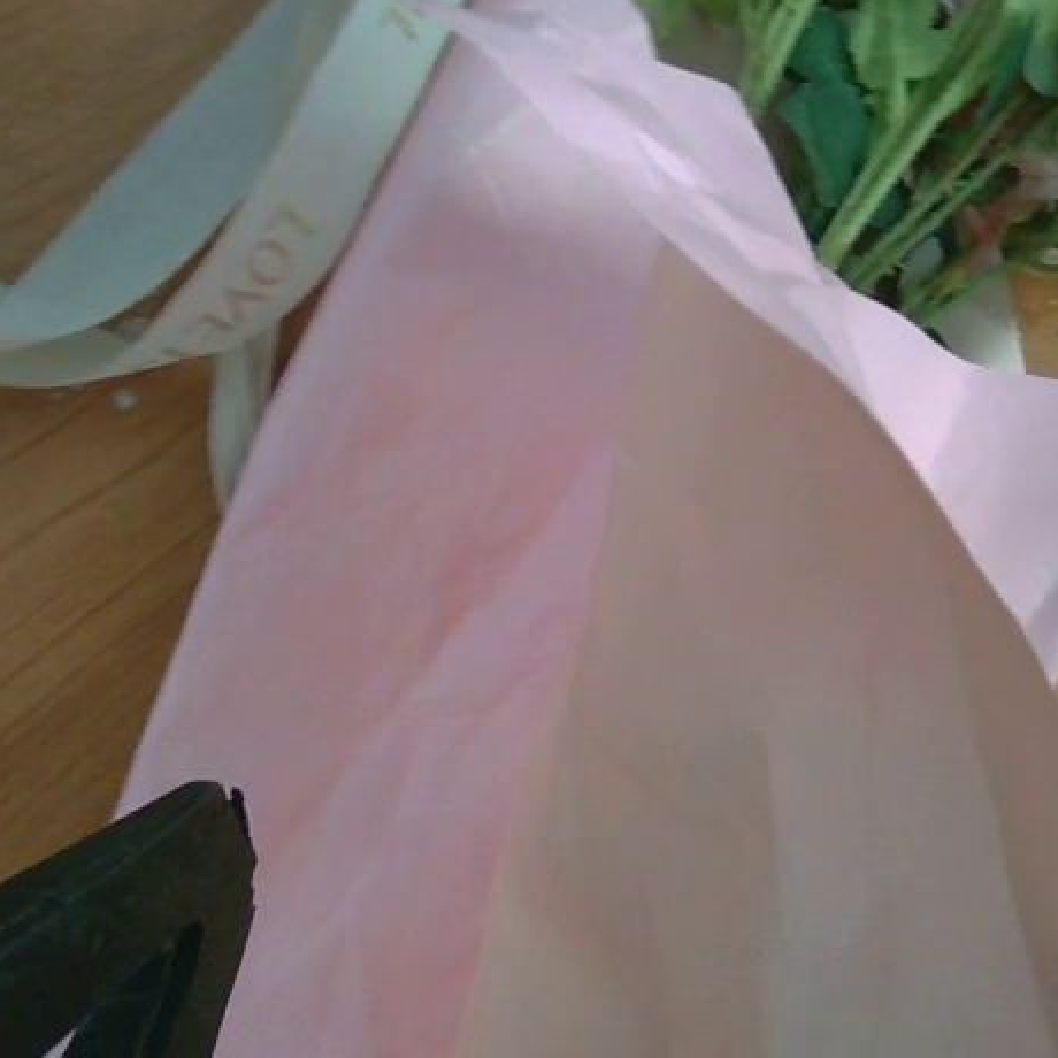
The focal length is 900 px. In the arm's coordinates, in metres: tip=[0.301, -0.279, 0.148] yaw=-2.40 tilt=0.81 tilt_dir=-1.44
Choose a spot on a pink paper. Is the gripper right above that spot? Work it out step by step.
Pink paper: at (369, 677)
Going straight down, the gripper lands at: (367, 759)
Offset right in the image ~ -0.002 m
Offset up in the image ~ 0.019 m
Image right, in the arm's axes = (cos(yaw), sin(yaw)) = (cos(-2.40), sin(-2.40)) = (-0.737, -0.675)
Image up, in the arm's axes = (-sin(yaw), cos(yaw)) = (0.675, -0.737)
Move = offset right * image right + offset up * image up = -0.002 * (-0.737, -0.675) + 0.019 * (0.675, -0.737) = (0.014, -0.013) m
Goal = tip + move = (0.301, -0.279) + (0.014, -0.013) = (0.315, -0.292) m
Distance to move = sqrt(0.014**2 + (-0.013)**2) = 0.019 m
Lined up (within 0.02 m)? 0.019 < 0.02, so yes
